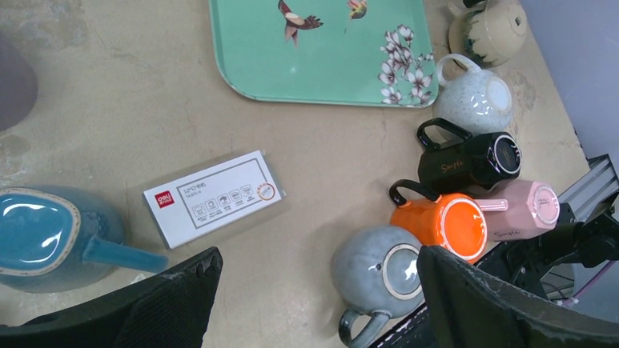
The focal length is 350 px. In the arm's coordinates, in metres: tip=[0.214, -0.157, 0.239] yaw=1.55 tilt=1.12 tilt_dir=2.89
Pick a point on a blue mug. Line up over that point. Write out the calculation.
Blue mug: at (62, 230)
Spot straight below the gripper: (236, 267)
Offset right in the picture ≈ -0.121 m
Offset up in the picture ≈ 0.016 m
Picture right, in the arm's axes = (cos(yaw), sin(yaw)) = (cos(1.55), sin(1.55)) = (0.021, 1.000)
Picture up, in the arm's axes = (-sin(yaw), cos(yaw)) = (-1.000, 0.021)
Move = offset right * picture right + offset up * picture up = -0.121 * (0.021, 1.000) + 0.016 * (-1.000, 0.021) = (-0.019, -0.121) m
Target = tip + move = (0.214, -0.157) + (-0.019, -0.121) = (0.195, -0.278) m
Distance to move = sqrt((-0.019)^2 + (-0.121)^2) = 0.122 m
Lined up already (within 0.02 m)? 0.122 >= 0.02, so no
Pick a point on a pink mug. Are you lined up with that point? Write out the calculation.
Pink mug: at (529, 218)
Spot straight below the gripper: (236, 267)
Offset right in the picture ≈ 0.317 m
Offset up in the picture ≈ 0.061 m
Picture right, in the arm's axes = (cos(yaw), sin(yaw)) = (cos(1.55), sin(1.55)) = (0.021, 1.000)
Picture up, in the arm's axes = (-sin(yaw), cos(yaw)) = (-1.000, 0.021)
Move = offset right * picture right + offset up * picture up = 0.317 * (0.021, 1.000) + 0.061 * (-1.000, 0.021) = (-0.054, 0.318) m
Target = tip + move = (0.214, -0.157) + (-0.054, 0.318) = (0.160, 0.161) m
Distance to move = sqrt((-0.054)^2 + 0.318^2) = 0.323 m
Lined up (within 0.02 m)? 0.323 >= 0.02, so no
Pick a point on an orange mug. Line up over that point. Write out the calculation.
Orange mug: at (442, 218)
Spot straight below the gripper: (236, 267)
Offset right in the picture ≈ 0.198 m
Offset up in the picture ≈ 0.054 m
Picture right, in the arm's axes = (cos(yaw), sin(yaw)) = (cos(1.55), sin(1.55)) = (0.021, 1.000)
Picture up, in the arm's axes = (-sin(yaw), cos(yaw)) = (-1.000, 0.021)
Move = offset right * picture right + offset up * picture up = 0.198 * (0.021, 1.000) + 0.054 * (-1.000, 0.021) = (-0.050, 0.199) m
Target = tip + move = (0.214, -0.157) + (-0.050, 0.199) = (0.164, 0.042) m
Distance to move = sqrt((-0.050)^2 + 0.199^2) = 0.205 m
Lined up already (within 0.02 m)? 0.205 >= 0.02, so no
